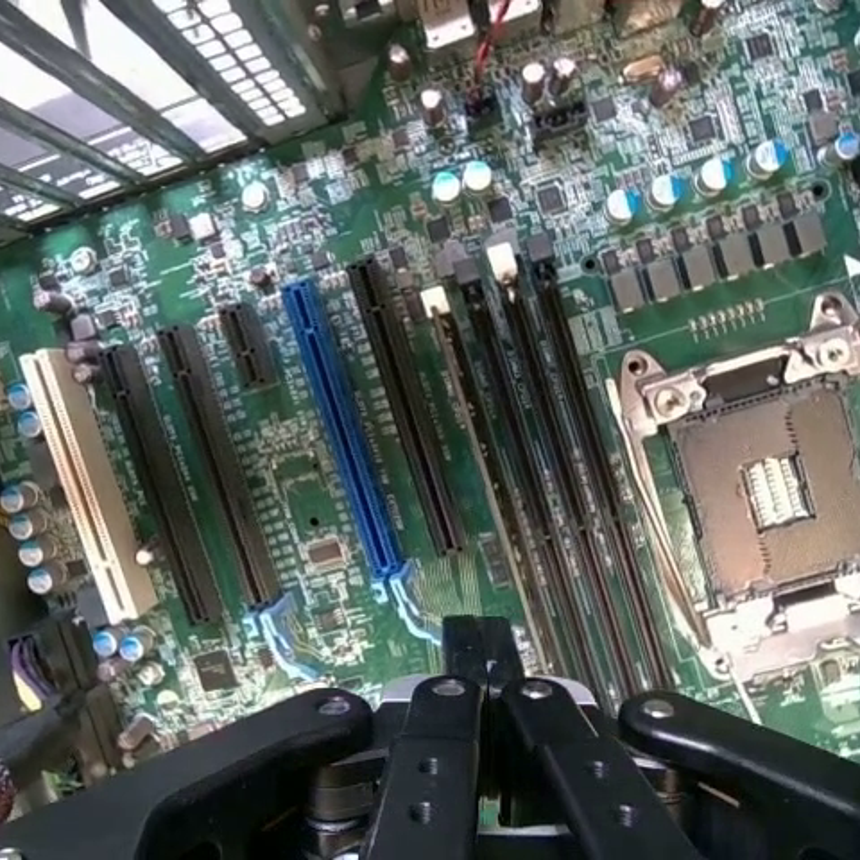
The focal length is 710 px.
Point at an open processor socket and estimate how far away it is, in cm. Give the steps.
Position in the image: (773, 493)
Opposite edges: (741, 358), (822, 647)
Apparent size = √((822 - 741)² + (647 - 358)²) = 300 px
Physical size ≈ 8.5 cm
Depth = focal length · physical size / apparent size = 710 · 8.5 / 300 = 20.1 cm
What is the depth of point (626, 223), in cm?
20.1
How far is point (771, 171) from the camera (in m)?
0.19
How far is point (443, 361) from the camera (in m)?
0.21
